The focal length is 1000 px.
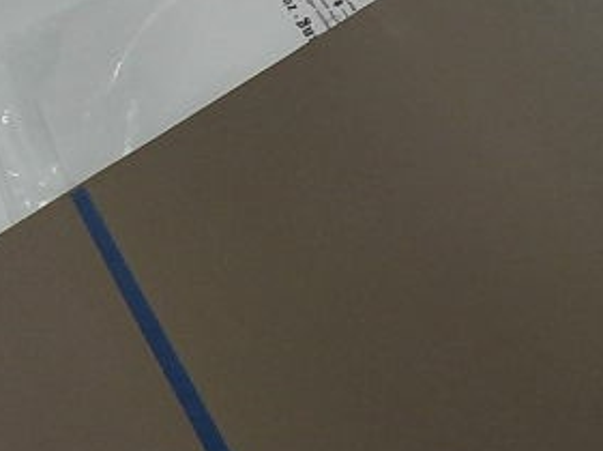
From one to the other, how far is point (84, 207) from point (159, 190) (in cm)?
4.6

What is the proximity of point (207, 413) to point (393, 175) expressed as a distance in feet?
0.530

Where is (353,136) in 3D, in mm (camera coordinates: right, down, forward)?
(30, -51, 571)

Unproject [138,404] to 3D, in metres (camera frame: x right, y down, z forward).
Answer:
(-0.082, 0.091, 0.519)

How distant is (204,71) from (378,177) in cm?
26.7

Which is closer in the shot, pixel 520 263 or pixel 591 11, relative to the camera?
pixel 520 263

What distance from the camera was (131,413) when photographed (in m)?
0.517

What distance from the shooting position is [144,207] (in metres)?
0.585

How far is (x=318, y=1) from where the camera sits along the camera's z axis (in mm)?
780

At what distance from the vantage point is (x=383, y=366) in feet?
1.614

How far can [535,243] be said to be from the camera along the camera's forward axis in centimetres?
50.3

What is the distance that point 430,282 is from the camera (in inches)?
20.02

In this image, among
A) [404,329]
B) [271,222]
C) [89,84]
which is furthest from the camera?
[89,84]

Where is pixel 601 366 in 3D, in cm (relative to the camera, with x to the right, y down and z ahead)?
(14.1, 6.6, 46.0)

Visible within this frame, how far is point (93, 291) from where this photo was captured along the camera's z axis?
1.851 ft

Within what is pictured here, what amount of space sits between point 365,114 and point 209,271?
0.127 meters

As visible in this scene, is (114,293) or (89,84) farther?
(89,84)

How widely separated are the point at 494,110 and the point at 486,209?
0.065 m

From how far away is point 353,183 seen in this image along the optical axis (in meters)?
0.554

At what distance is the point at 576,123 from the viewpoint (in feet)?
1.753

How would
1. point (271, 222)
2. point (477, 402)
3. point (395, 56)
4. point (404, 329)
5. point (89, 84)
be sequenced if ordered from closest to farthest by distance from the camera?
point (477, 402)
point (404, 329)
point (271, 222)
point (395, 56)
point (89, 84)

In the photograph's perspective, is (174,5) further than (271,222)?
Yes

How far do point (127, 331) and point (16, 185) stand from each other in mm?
263
